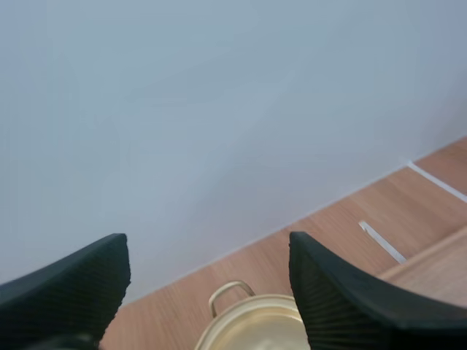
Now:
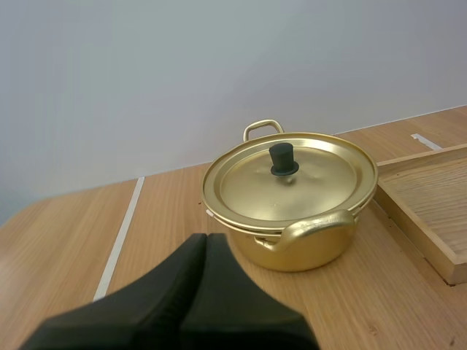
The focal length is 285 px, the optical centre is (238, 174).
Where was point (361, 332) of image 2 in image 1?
out of view
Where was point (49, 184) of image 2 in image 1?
out of view
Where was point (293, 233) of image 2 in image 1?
out of view
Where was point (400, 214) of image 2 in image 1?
out of view
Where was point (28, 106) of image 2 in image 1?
out of view
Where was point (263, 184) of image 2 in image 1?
out of view
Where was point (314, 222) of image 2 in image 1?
out of view
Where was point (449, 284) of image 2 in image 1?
out of view
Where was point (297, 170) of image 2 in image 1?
out of view
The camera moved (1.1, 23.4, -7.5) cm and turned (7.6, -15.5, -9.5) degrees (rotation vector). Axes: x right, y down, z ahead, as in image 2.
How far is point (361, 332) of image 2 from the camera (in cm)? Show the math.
In image 1: out of view, so can't triangulate
Depth by eye ≈ 21.1 cm
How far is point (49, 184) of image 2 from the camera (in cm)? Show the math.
In image 1: out of view, so can't triangulate
Depth by eye ≈ 48.9 cm
